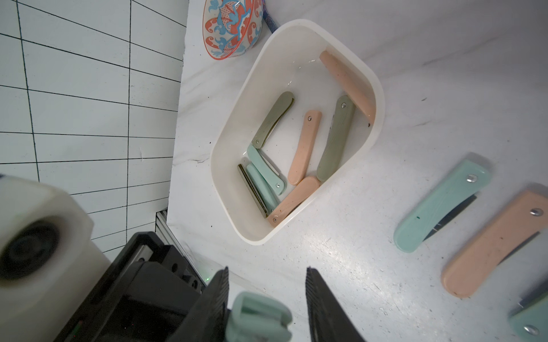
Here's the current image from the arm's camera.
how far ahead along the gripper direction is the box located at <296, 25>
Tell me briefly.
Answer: Estimated 17.8 centimeters.
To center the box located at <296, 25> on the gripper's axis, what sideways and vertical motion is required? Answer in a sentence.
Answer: You'd move 3.0 centimeters right and 12.5 centimeters up.
